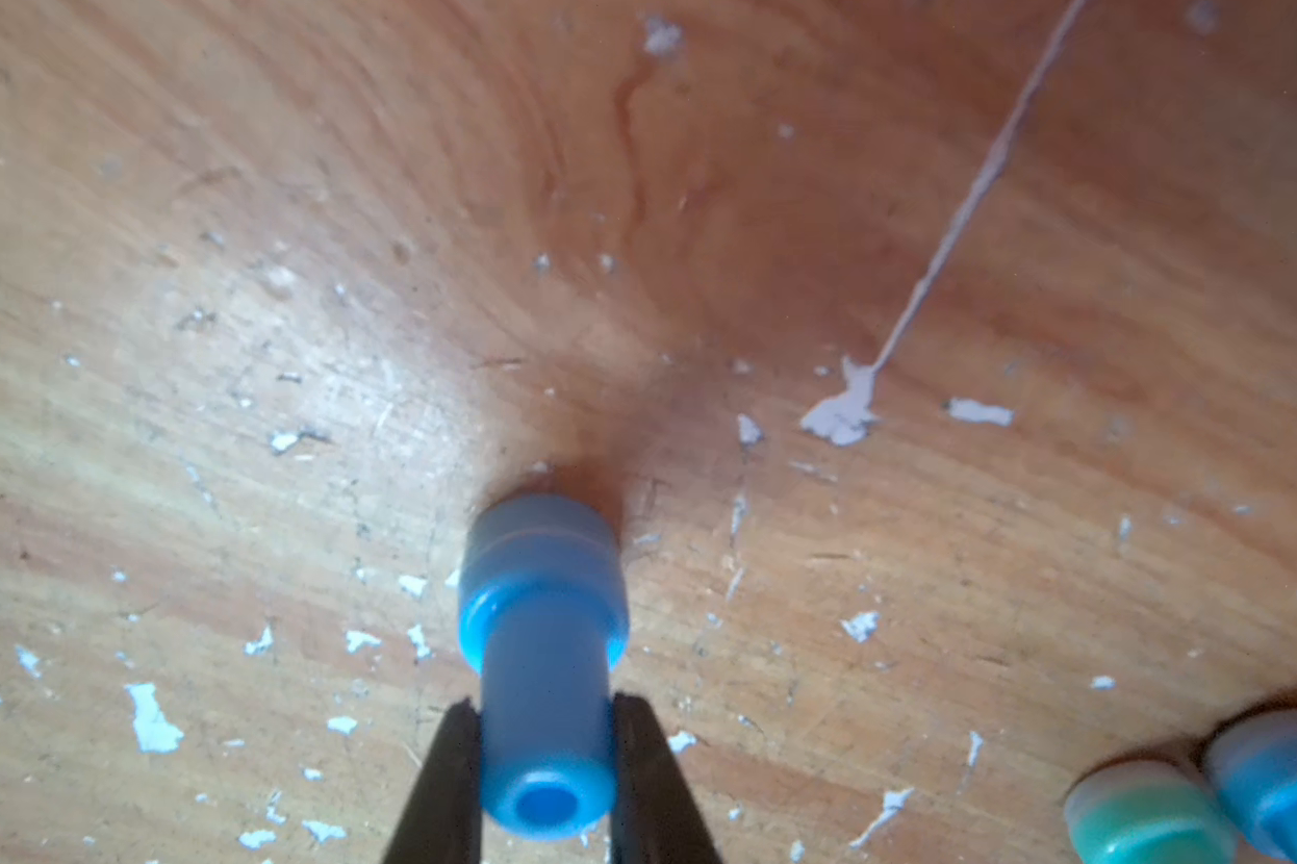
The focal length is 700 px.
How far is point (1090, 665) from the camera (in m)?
0.129
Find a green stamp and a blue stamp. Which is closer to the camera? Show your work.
Green stamp: pixel (1175, 860), depth: about 13.0 cm
Blue stamp: pixel (540, 596), depth: about 9.9 cm
Comparison: 9.9 < 13.0
Closer to the camera: blue stamp
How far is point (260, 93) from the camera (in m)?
0.086
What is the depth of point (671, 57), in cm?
8.4
